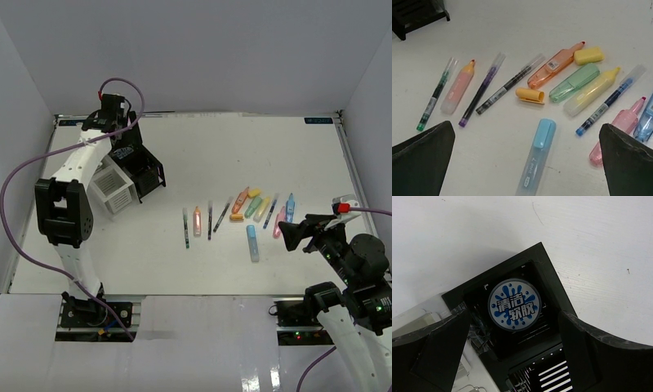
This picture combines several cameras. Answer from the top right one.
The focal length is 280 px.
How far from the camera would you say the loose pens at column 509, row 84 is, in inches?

17.4 in.

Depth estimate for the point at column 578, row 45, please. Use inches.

17.4 in from the camera.

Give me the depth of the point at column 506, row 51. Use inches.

Maybe 19.2 in.

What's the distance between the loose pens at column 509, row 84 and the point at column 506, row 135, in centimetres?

About 8.5 cm, straight-line.

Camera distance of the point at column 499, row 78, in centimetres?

About 46.2 cm.

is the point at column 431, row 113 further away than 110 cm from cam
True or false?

False.

